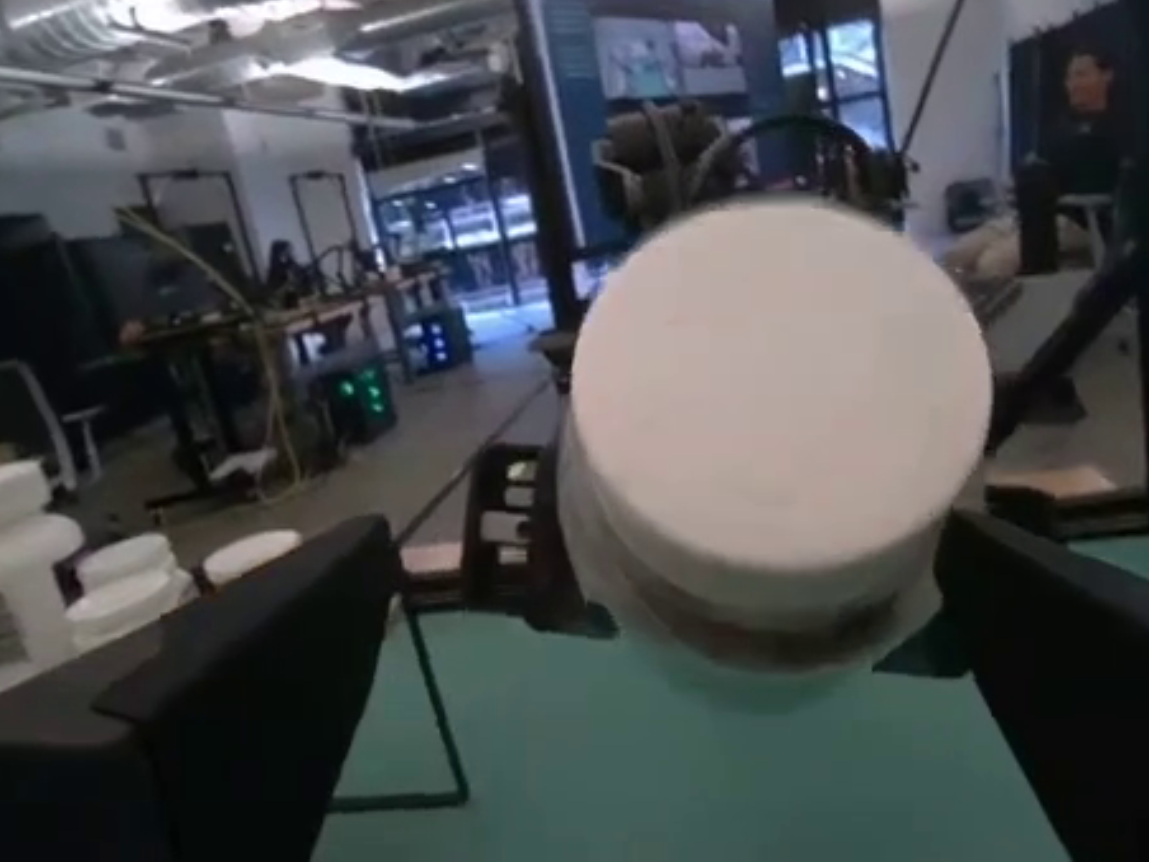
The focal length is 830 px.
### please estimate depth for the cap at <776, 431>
~9.6 centimetres

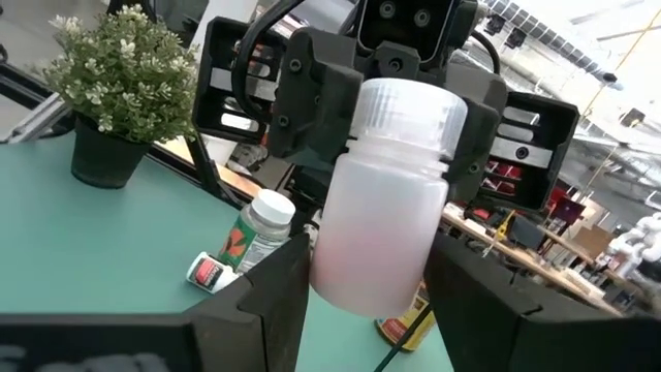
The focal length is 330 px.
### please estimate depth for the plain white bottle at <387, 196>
~8.4 centimetres

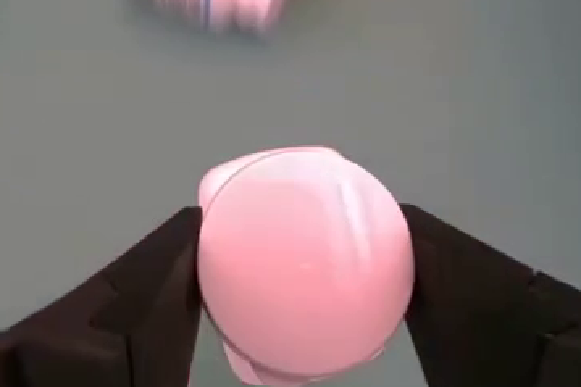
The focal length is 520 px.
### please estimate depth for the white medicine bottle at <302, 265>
~8.8 centimetres

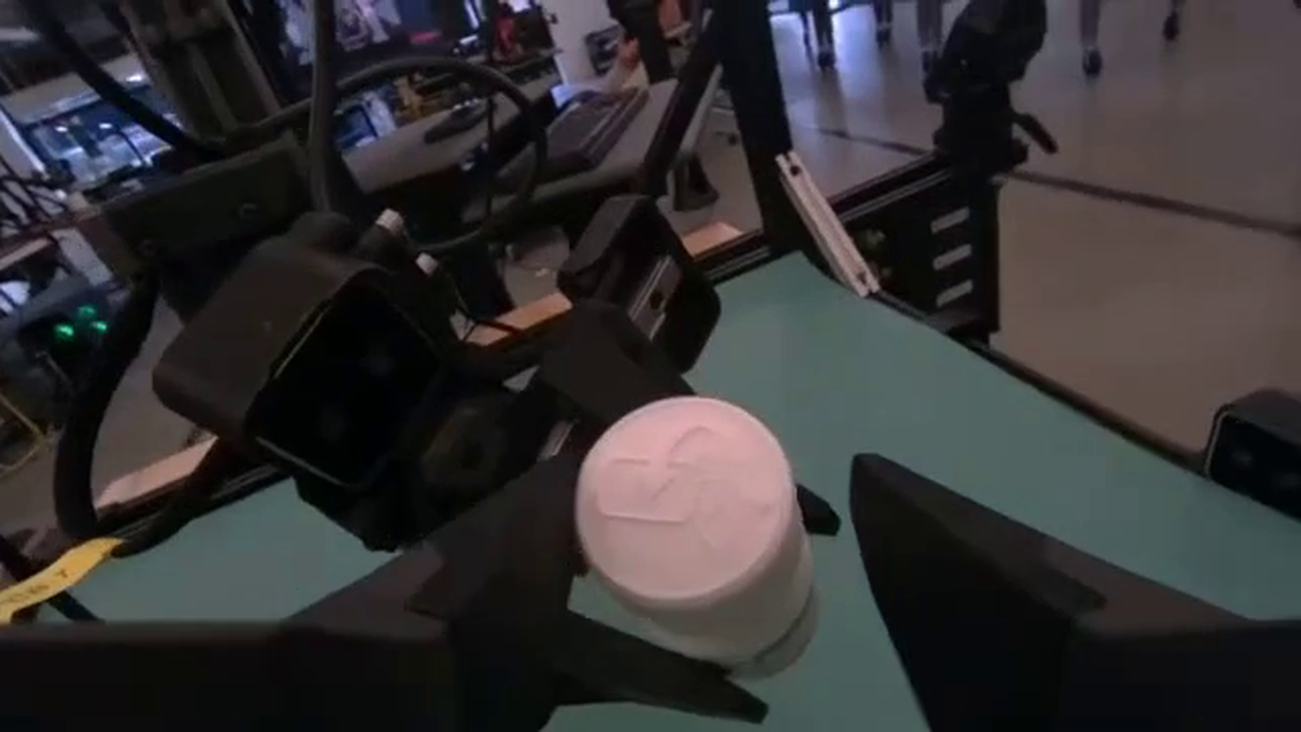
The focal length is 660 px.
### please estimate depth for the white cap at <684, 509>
~9.5 centimetres

